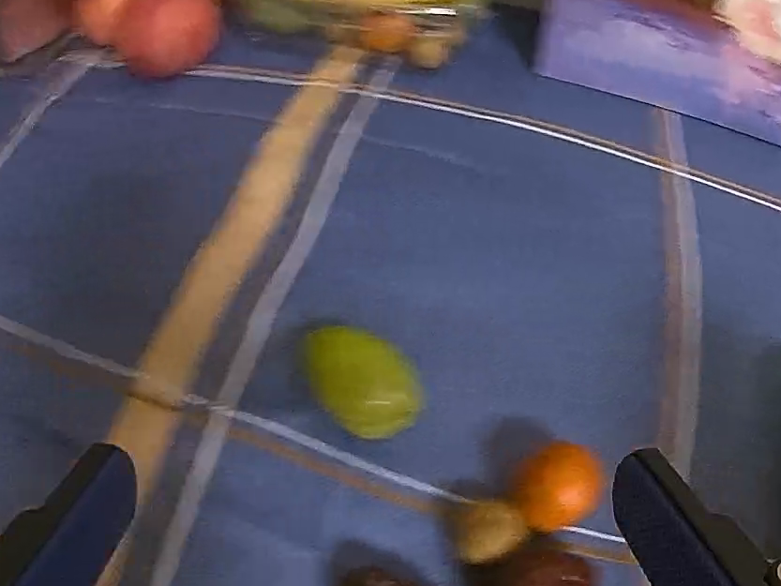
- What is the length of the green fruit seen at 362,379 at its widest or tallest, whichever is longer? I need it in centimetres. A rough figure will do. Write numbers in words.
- Five centimetres.
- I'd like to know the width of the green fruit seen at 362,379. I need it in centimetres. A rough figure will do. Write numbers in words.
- Four centimetres.
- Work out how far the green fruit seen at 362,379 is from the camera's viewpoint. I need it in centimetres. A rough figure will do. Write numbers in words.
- Twenty-one centimetres.
